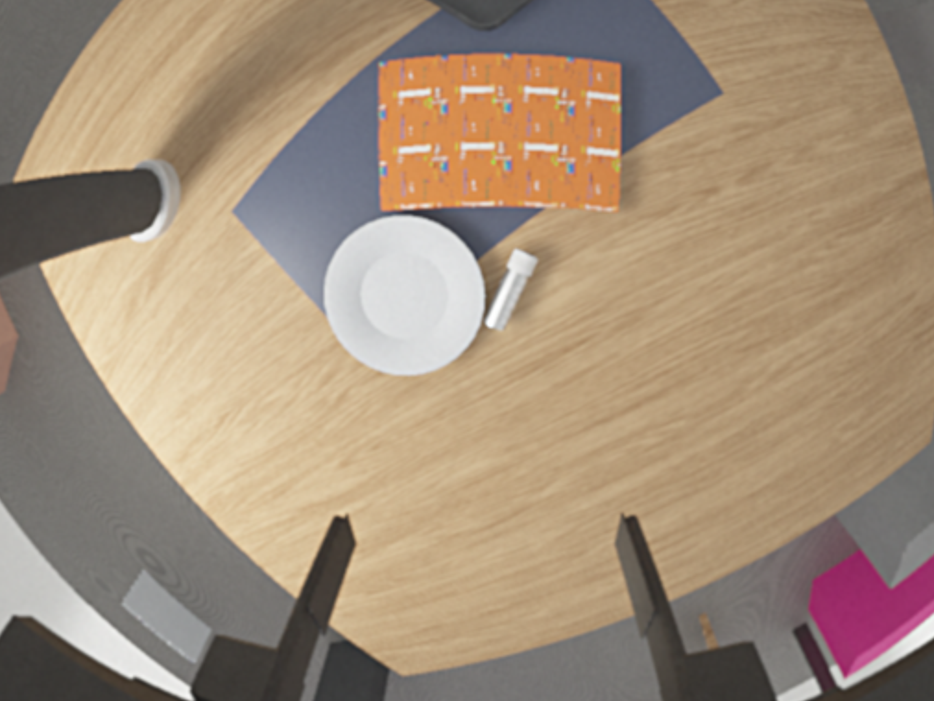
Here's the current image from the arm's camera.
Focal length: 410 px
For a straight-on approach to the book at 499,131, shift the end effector 0 inches to the right and 5 inches up.
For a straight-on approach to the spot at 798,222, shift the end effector 12 inches to the right and 4 inches up.
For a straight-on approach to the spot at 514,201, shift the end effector 1 inch to the right and 3 inches up.
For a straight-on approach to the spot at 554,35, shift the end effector 2 inches to the right and 9 inches up.
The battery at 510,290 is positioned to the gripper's right.
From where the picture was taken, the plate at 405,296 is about 14 inches away.
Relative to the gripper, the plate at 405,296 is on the left.
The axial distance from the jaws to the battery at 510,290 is 11 inches.
